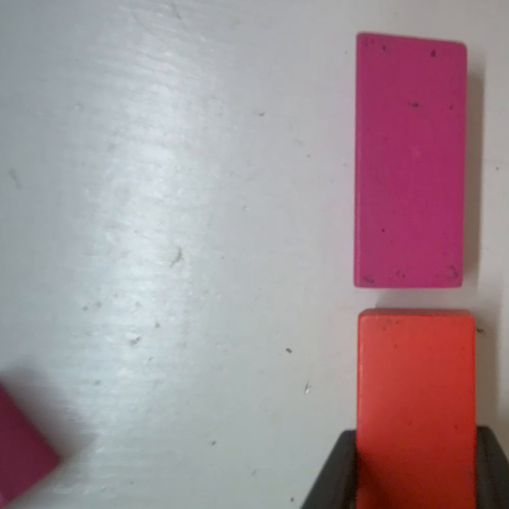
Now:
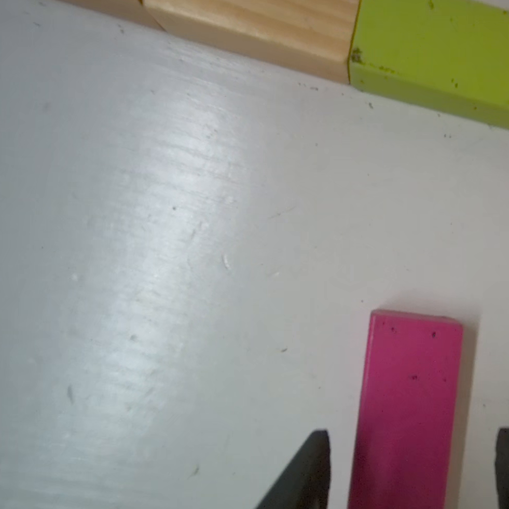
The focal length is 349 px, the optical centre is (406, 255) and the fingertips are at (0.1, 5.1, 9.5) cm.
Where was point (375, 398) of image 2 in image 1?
[372, 129]
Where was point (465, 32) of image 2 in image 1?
out of view
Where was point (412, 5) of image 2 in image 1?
out of view
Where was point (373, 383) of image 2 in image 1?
[368, 111]
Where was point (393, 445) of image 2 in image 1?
[399, 185]
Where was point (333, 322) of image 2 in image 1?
[315, 74]
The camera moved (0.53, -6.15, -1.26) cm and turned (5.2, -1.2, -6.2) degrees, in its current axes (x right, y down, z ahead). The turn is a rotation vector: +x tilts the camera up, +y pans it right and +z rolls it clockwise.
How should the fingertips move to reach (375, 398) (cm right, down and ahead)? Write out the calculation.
In image 1: (372, 129)
Lens distortion: small
Corrected for the turn = (372, 129) rotated by (-5.2, 1.2, 6.2) degrees = (392, 161)
Shift in y = 161 − 398 = -237 px
Pixels from centre = 161 − 255 = -94 px
Depth = (focal length × move down − pixels from centre × move ahead) ÷ shift = (349 × (-6.15) − (-94) × (-1.26)) ÷ (-237) = (-2146.35 − 118.44) ÷ (-237) = -2264.79 ÷ (-237) = 9.6 cm
Right of the camera ≈ -0.8 cm
Down from the camera ≈ 3.7 cm
From the fingertips = (right, down, depth) − fingertips = (-0.8, 3.7, 9.6) − (0.1, 5.1, 9.5) = (-0.9, -1.4, 0.1) cm
Between the fingers? maybe
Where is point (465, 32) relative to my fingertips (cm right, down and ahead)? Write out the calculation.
In image 1: out of view, so can't triangulate
Estimated depth ≈ 11.1 cm
Right of the camera ≈ 1.9 cm
Down from the camera ≈ -6.6 cm
From the fingertips = (right, down, depth) − fingertips = (1.9, -6.6, 11.1) − (0.1, 5.1, 9.5) = (1.8, -11.7, 1.6) cm
Between the fingers? no
